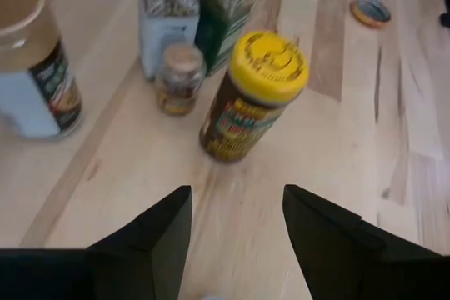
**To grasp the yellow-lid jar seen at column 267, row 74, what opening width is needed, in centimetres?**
4.6 centimetres.

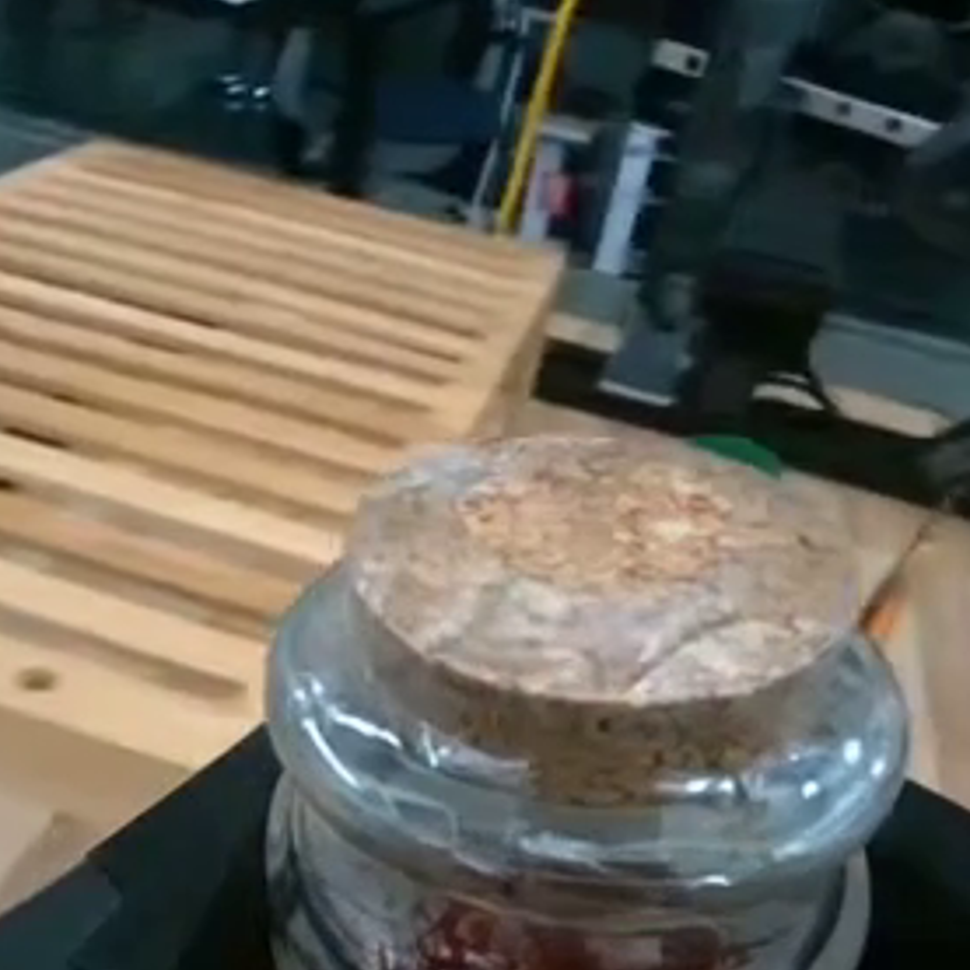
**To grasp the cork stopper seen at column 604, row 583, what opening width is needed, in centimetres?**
3.0 centimetres.

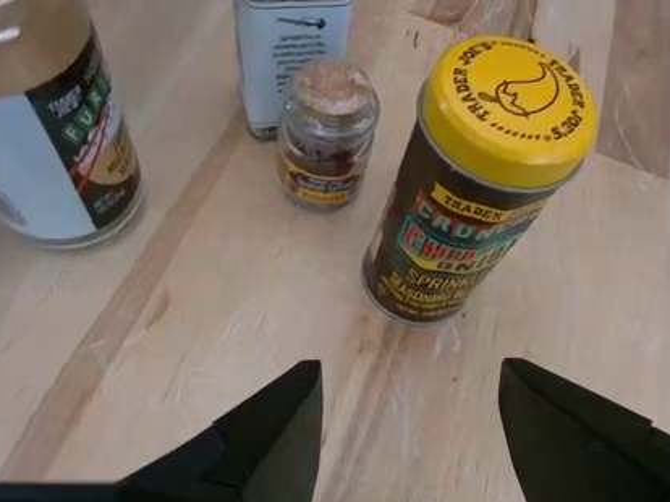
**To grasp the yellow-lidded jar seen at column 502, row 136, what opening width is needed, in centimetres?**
4.3 centimetres.

